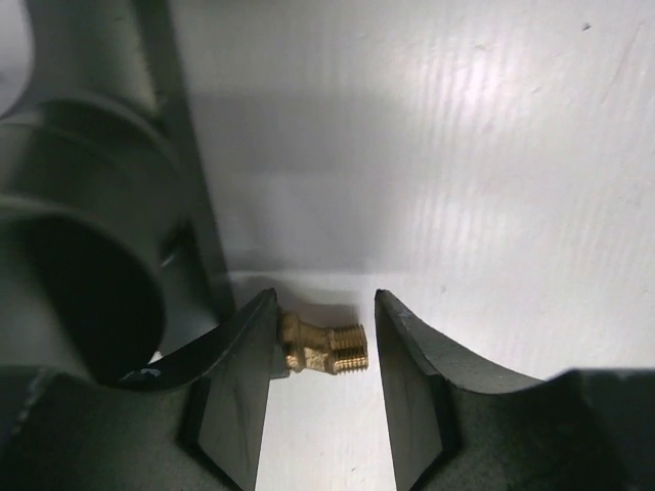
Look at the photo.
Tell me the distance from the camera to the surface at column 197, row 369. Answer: 7.7 cm
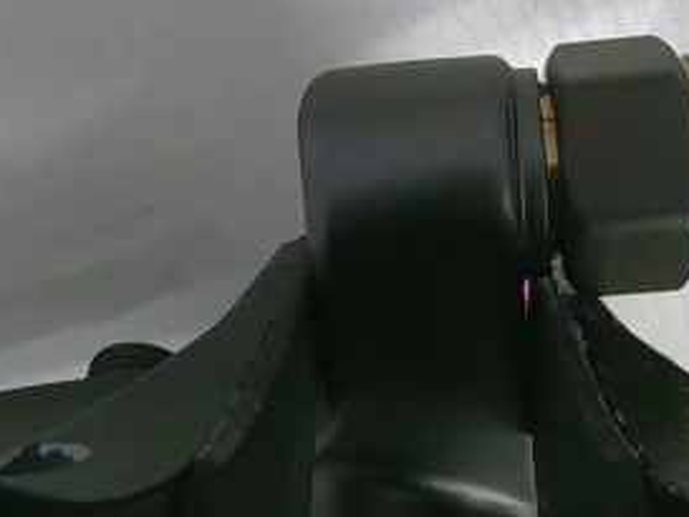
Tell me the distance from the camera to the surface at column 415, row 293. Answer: 12.2 cm
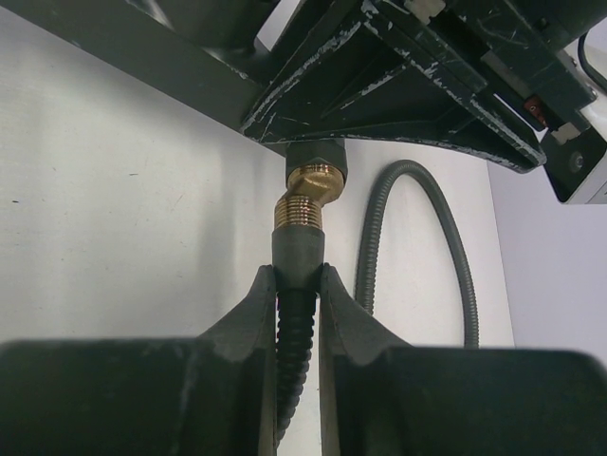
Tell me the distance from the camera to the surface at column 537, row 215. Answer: 51.4 cm
